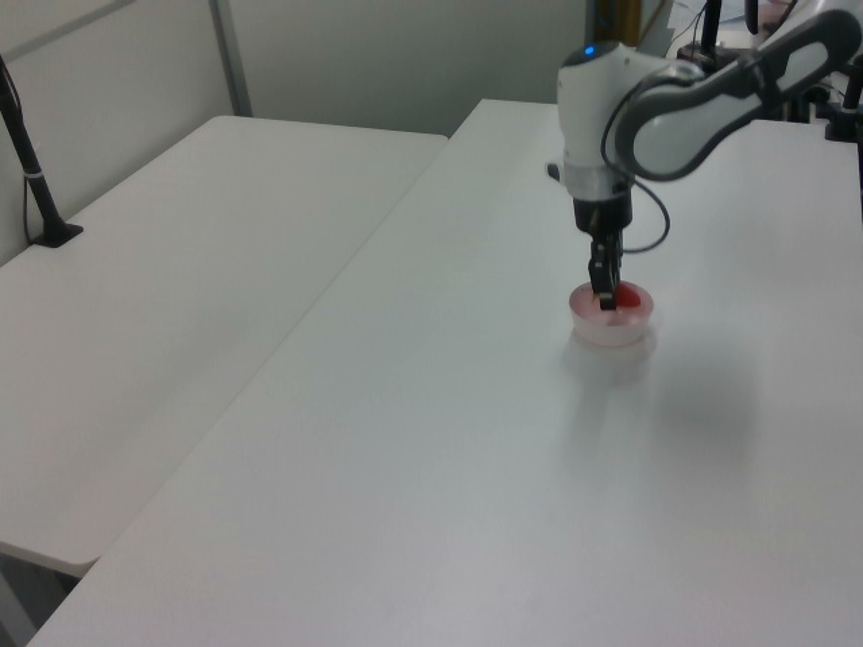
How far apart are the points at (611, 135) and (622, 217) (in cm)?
11.7
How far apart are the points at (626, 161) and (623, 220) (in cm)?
14.8
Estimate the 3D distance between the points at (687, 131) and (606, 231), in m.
0.214
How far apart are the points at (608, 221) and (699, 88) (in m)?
0.229
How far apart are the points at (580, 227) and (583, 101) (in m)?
0.177
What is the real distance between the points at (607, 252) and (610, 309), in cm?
9.5
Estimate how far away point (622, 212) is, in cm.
105.1
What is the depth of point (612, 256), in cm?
109.9
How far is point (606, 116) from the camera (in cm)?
96.8
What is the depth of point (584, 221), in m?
1.066
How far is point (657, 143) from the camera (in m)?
0.877
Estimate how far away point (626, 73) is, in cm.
95.3
